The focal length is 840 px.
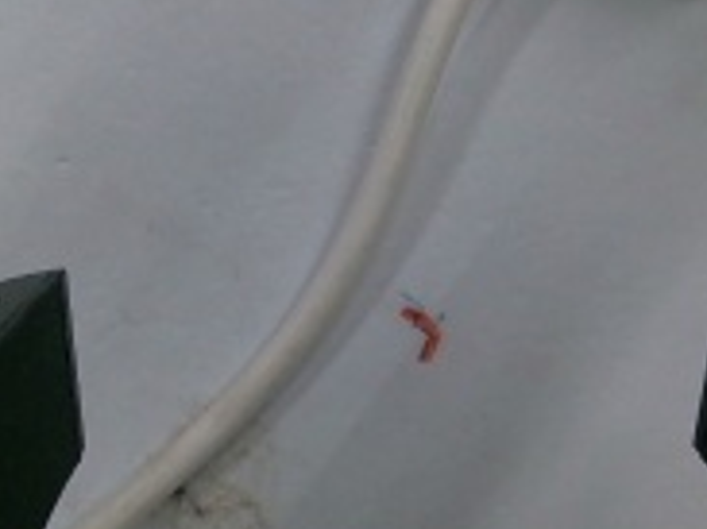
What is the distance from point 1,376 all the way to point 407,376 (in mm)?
90

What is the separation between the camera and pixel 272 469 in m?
0.159

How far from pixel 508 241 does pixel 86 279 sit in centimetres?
8.3

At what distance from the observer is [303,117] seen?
0.545ft

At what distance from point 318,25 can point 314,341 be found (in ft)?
0.206

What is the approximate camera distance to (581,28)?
0.168 m

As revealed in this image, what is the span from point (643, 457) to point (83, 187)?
0.121 meters

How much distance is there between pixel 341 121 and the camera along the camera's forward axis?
0.166m

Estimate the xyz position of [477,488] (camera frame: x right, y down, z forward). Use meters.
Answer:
(0.023, 0.043, 0.159)

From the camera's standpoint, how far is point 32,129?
16.6 cm

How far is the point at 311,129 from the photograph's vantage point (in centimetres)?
16.6

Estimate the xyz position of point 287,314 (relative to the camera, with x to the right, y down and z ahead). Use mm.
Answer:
(-13, 10, 161)

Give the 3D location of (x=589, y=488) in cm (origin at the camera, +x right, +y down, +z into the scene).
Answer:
(4.5, 4.3, 15.9)

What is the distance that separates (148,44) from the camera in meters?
0.168

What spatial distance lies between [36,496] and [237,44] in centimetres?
10.4

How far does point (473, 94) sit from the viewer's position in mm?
166

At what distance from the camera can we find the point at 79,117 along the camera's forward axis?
16.6 cm
